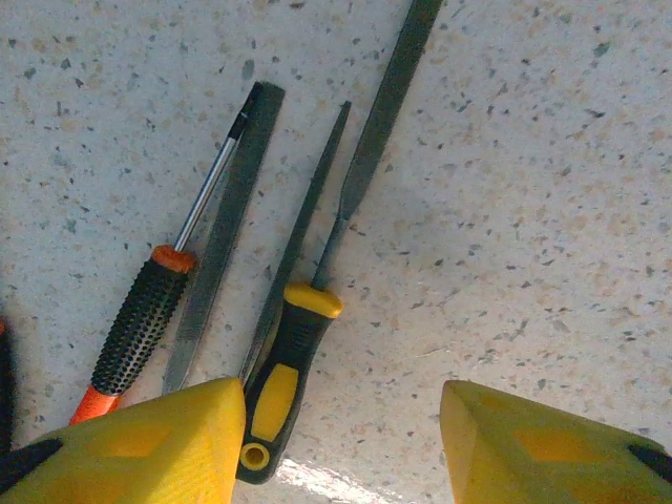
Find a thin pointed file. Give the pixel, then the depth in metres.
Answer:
[313, 194], 0.115 metres

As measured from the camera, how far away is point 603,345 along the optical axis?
0.397 ft

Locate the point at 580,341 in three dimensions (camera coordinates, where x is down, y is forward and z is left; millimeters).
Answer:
(27, 121, -73)

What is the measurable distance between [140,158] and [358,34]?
2.76 inches

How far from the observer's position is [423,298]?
120 mm

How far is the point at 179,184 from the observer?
11.7 centimetres

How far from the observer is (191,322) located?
0.121 metres

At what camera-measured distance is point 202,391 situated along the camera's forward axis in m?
0.082

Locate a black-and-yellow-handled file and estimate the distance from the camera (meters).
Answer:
(281, 368), 0.112 meters

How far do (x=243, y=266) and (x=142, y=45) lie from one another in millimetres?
67

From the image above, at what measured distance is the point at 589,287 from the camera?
0.388 ft

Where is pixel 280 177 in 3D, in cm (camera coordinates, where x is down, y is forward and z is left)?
(-2.1, 11.6, 1.6)

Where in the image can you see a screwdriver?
[141, 331]

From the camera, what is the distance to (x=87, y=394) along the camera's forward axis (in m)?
0.117

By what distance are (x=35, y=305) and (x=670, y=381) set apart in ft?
0.639

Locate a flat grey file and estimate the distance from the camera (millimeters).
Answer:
(233, 210), 116 millimeters

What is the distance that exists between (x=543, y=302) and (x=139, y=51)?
0.443 ft

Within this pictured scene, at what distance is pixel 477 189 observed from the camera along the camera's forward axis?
11.5 centimetres
